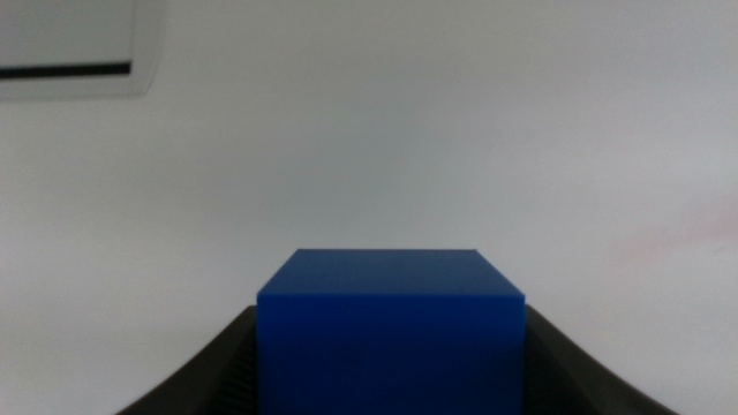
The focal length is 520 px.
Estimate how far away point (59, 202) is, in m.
0.36
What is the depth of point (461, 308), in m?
0.11
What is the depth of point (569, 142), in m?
0.34
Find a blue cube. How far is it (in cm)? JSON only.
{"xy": [390, 324], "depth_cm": 10.7}
